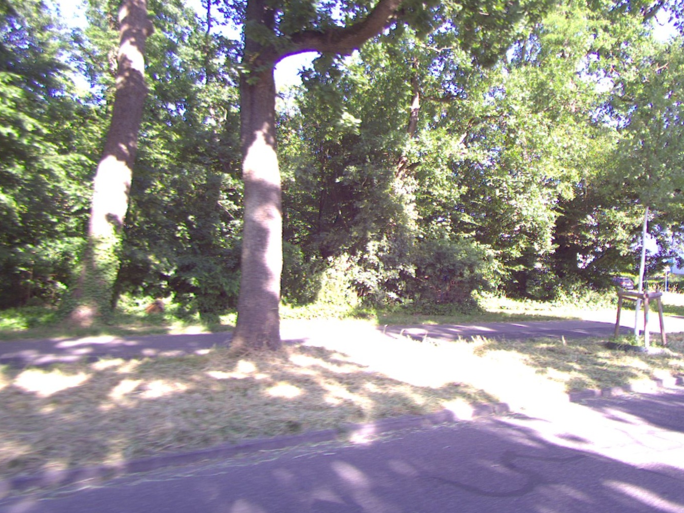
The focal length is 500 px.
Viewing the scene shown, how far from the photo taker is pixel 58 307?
10959 mm

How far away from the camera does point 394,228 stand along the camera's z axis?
52.0ft

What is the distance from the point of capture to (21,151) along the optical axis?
10.8 metres

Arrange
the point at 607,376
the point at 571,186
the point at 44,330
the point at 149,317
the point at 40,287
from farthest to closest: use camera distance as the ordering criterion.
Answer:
the point at 571,186 > the point at 40,287 > the point at 149,317 > the point at 44,330 > the point at 607,376

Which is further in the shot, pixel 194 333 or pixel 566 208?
pixel 566 208

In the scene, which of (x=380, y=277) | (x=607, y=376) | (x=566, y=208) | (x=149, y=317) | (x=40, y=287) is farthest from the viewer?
(x=566, y=208)

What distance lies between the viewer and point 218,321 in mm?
10827

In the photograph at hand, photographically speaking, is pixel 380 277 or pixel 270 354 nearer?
pixel 270 354

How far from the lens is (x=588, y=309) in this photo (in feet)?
54.6

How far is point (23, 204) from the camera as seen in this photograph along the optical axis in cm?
1278

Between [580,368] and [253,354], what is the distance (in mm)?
4709

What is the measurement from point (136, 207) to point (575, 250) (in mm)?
19010

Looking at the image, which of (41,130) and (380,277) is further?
(380,277)

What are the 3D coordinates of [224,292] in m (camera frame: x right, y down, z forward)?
(-3.34, 1.01, 14.53)

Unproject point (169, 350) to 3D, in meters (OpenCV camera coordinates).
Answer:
(-2.49, 1.31, 7.37)

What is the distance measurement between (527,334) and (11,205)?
36.6ft

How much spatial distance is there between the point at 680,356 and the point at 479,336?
133 inches

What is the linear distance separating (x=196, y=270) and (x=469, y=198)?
14.0m

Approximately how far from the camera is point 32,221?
44.9ft

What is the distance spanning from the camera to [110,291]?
12.7 m

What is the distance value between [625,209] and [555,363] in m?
14.5

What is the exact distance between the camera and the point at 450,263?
1629cm

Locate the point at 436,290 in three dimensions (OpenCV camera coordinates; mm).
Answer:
(3183, 1098, 16489)
